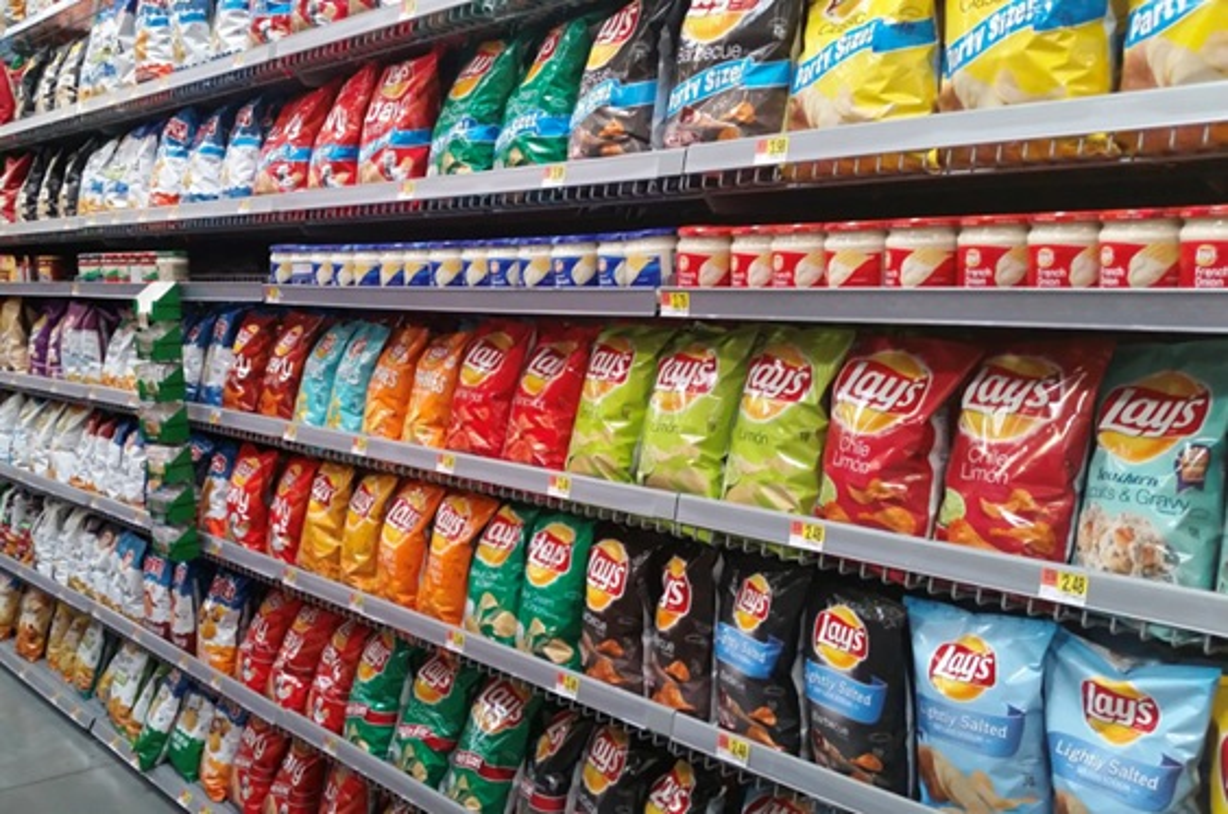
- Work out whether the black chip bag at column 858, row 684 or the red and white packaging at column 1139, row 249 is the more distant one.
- Farther: the black chip bag
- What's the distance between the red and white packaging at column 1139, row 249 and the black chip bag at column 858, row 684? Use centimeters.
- Roughly 73.3 cm.
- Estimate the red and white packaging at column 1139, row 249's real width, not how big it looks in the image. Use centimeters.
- About 9.6 cm, judging by the image.
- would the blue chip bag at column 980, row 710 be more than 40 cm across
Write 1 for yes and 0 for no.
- 0
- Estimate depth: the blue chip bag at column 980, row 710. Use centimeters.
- The depth is 174.0 cm.
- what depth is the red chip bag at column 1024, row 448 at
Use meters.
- The red chip bag at column 1024, row 448 sits about 1.725 m away.
